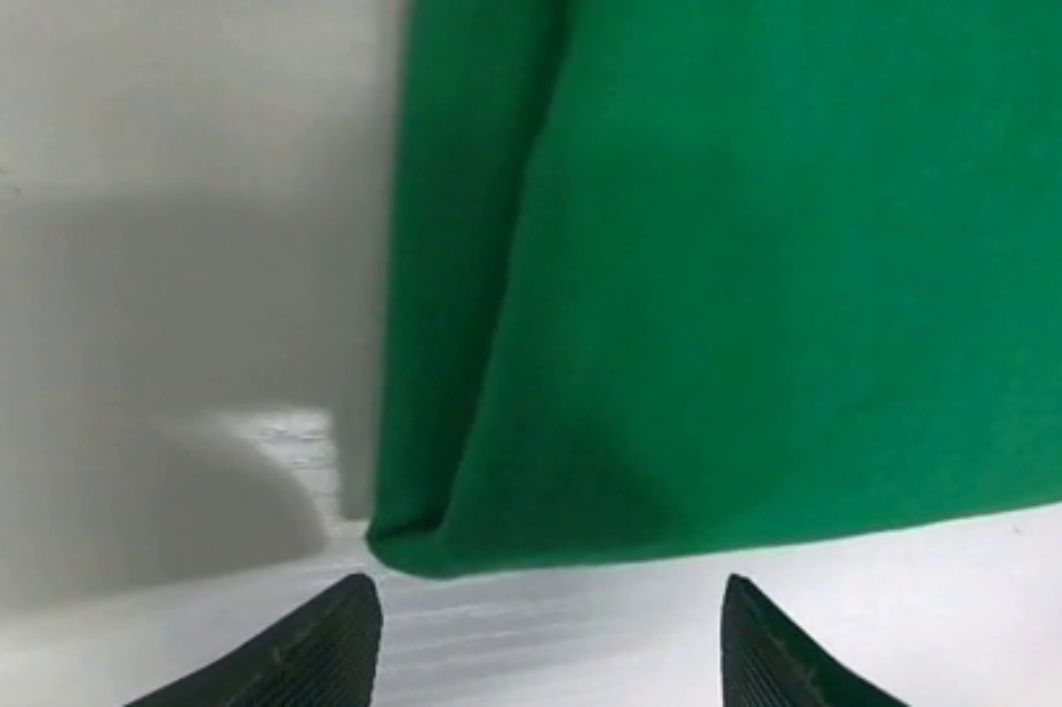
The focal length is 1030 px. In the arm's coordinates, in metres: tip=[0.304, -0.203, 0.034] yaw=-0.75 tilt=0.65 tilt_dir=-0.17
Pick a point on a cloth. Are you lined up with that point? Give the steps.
Cloth: at (854, 189)
Going straight down, the gripper lands at: (520, 570)
Error right in the image ≈ 0.056 m
Error up in the image ≈ 0.050 m
Image right, in the arm's axes = (cos(yaw), sin(yaw)) = (cos(-0.75), sin(-0.75)) = (0.732, -0.682)
Image up, in the arm's axes = (-sin(yaw), cos(yaw)) = (0.682, 0.732)
Move = error right × image right + error up × image up = 0.056 × (0.732, -0.682) + 0.050 × (0.682, 0.732) = (0.075, -0.002) m
New position = tip + move = (0.304, -0.203) + (0.075, -0.002) = (0.379, -0.205) m
Length of the move = √(0.075² + (-0.002)²) = 0.075 m
Lined up (within 0.02 m)? 0.075 ≥ 0.02, so no
